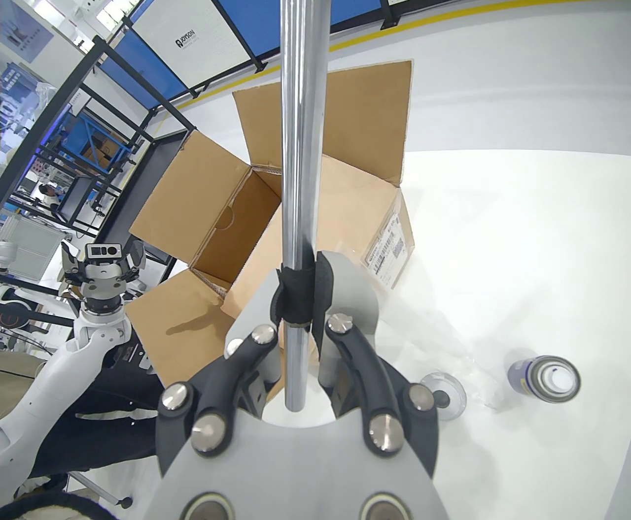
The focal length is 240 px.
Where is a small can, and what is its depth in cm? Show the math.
Location: (543, 375)
Endpoints: (543, 355), (543, 401)
Size in the image = 401 - 355 = 46 px
Physical size ≈ 4.1 cm
Distance from the camera = focal length × physical size / size in the image = 240 × 4.1 / 46 = 21.4 cm
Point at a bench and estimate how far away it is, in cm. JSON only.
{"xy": [517, 245], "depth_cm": 33.5}
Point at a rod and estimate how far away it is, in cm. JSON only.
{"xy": [300, 123], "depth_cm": 8.2}
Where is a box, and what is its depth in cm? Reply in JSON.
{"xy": [223, 232], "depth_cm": 47.6}
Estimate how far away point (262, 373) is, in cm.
8.2
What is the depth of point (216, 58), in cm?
246.1
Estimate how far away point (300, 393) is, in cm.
14.6
